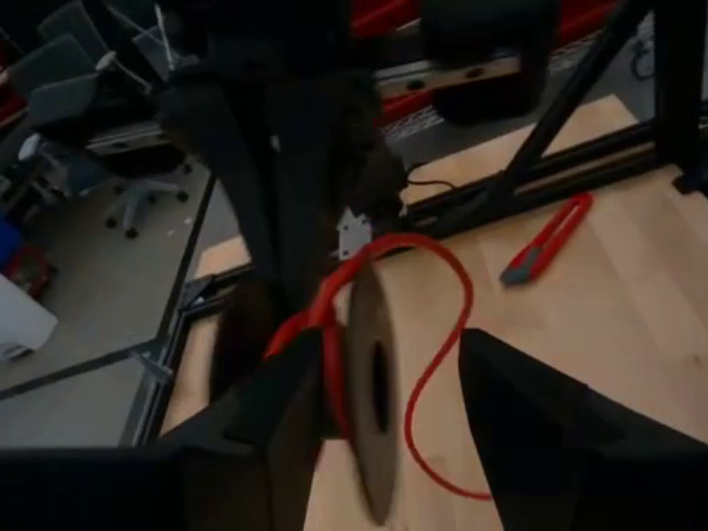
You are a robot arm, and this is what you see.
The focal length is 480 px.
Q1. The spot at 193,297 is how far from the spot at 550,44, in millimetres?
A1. 718 millimetres

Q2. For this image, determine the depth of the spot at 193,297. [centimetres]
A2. 78.0 centimetres

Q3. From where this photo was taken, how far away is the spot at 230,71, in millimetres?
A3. 159 millimetres

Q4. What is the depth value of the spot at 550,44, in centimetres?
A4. 15.3 centimetres

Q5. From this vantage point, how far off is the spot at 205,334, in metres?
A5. 0.737 metres

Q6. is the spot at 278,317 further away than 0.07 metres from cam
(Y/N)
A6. Y

